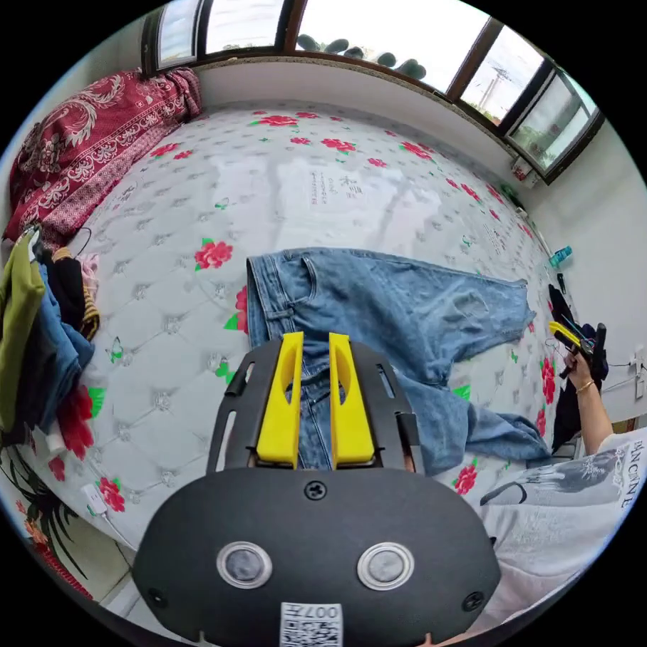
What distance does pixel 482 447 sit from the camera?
1.045 feet

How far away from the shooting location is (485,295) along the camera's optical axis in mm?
486

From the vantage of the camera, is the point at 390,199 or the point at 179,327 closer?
the point at 179,327

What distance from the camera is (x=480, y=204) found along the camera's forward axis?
76.0cm

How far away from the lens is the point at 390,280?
41.2 centimetres

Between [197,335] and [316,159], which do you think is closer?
[197,335]

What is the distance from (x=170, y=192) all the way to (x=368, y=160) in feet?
2.296

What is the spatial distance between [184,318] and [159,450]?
238 mm

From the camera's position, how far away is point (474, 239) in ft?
1.921

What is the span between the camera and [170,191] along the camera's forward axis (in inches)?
16.16

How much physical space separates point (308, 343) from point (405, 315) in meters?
0.189

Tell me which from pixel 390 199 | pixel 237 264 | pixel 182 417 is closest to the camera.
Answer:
pixel 182 417

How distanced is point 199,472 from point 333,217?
59.2 centimetres

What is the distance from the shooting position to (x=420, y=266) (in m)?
0.447

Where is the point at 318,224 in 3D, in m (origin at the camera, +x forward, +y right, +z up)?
(0.440, -0.010, 0.232)

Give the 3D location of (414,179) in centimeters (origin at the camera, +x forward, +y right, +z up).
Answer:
(64.0, 36.4, 57.9)

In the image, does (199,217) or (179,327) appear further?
(199,217)

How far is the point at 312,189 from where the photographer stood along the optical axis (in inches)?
19.19

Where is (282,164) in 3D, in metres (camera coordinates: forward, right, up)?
(0.516, -0.127, 0.505)

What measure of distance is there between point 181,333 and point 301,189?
1.529 feet

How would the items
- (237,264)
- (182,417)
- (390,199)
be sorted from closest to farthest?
(182,417)
(237,264)
(390,199)

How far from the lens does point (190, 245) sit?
0.361 metres

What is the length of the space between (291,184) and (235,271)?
0.321 meters
